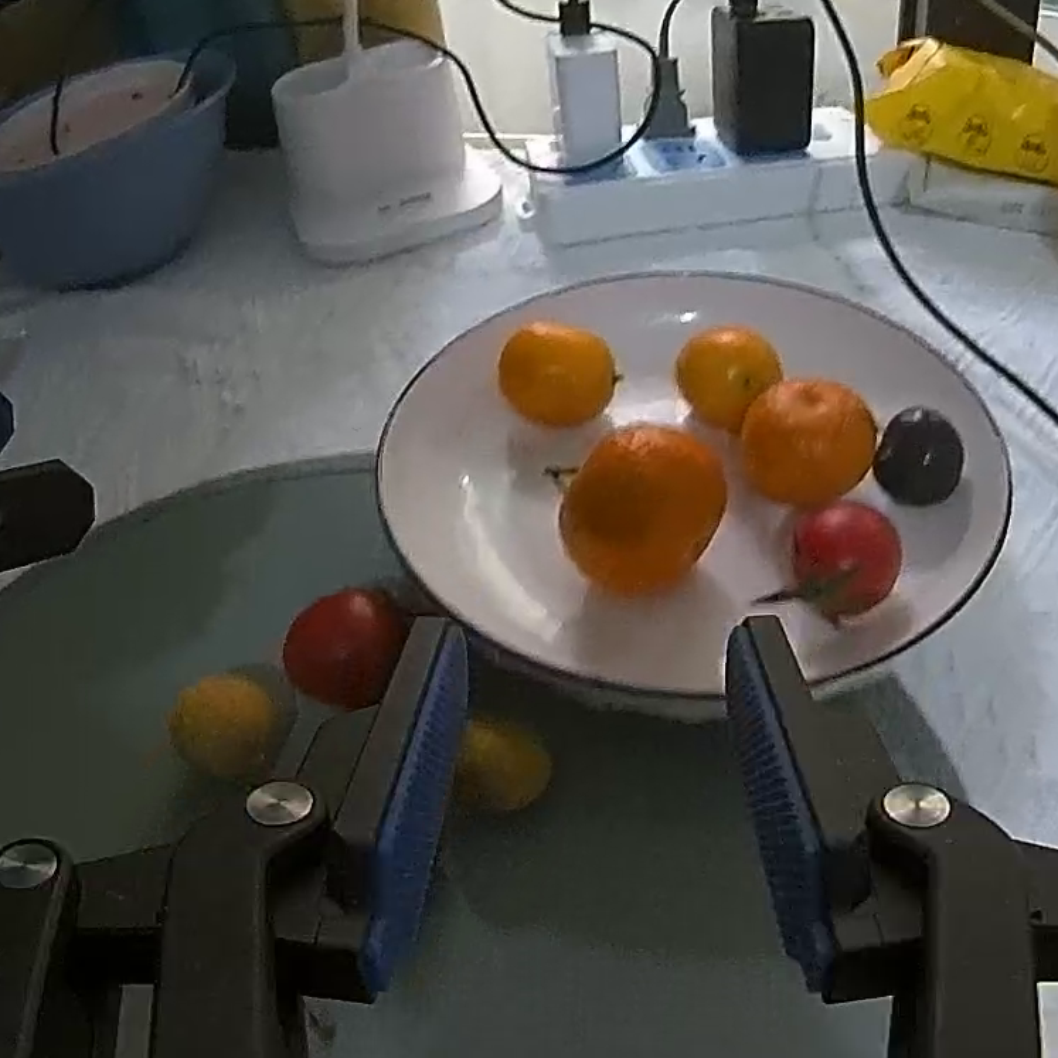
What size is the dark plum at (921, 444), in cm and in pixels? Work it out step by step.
Physical size: about 2.8 cm
Edges: (911, 506), (927, 408)
Size in the image = sqrt((927 - 911)^2 + (506 - 408)^2) = 99 px
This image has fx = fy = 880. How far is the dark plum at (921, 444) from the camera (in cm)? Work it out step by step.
Distance from the camera = focal length * physical size / size in the image = 880 * 2.8 / 99 = 24.9 cm
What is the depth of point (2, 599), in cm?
24.1
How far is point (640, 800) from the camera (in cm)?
18.9
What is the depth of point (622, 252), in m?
0.39
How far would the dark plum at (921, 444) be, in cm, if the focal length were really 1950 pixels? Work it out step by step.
Distance from the camera = focal length * physical size / size in the image = 1950 * 2.8 / 99 = 55.2 cm
